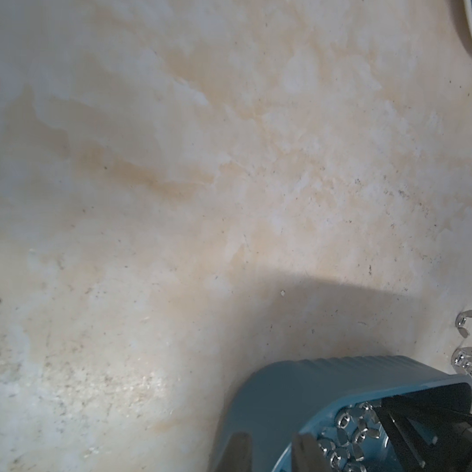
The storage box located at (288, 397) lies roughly 8 centimetres from the fingertips.
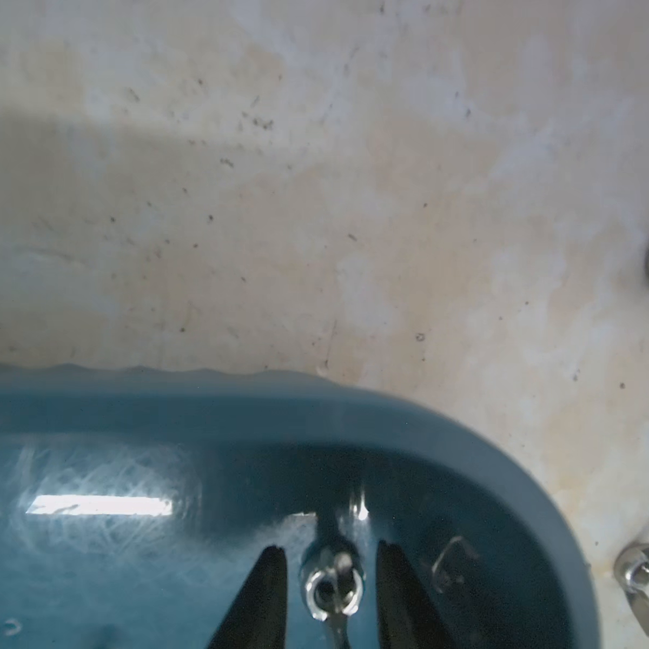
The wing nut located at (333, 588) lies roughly 2 centimetres from the fingertips.
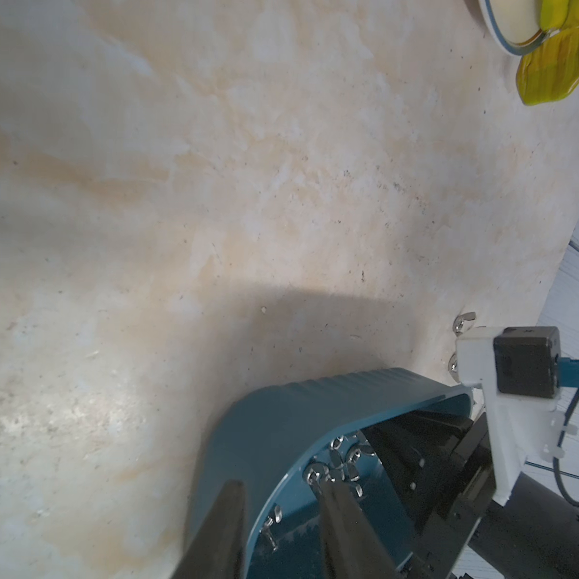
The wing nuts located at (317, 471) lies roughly 19 centimetres from the fingertips.
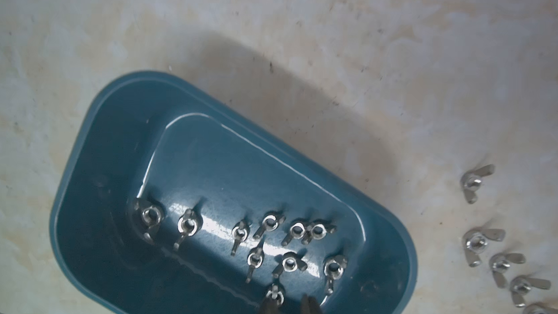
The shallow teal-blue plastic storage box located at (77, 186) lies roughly 18 centimetres from the fingertips.
